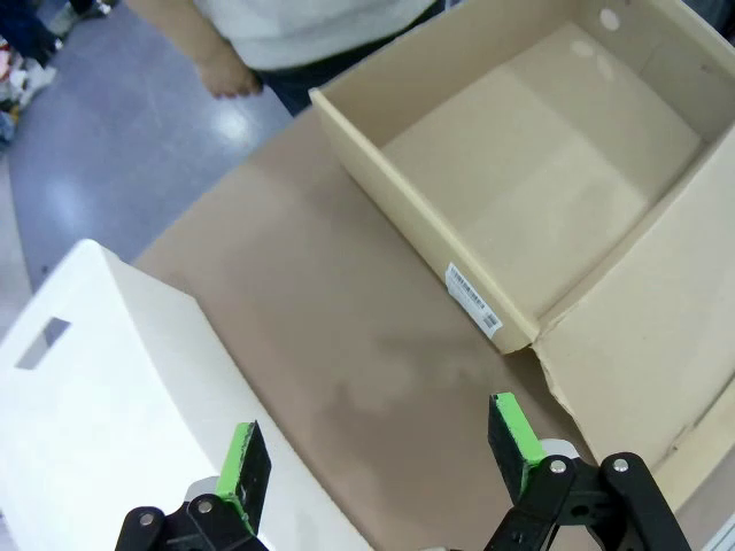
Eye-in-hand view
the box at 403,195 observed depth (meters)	0.240
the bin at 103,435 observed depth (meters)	0.309
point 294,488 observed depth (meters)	0.275
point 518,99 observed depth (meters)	0.362
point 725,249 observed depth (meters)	0.220
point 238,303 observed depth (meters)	0.371
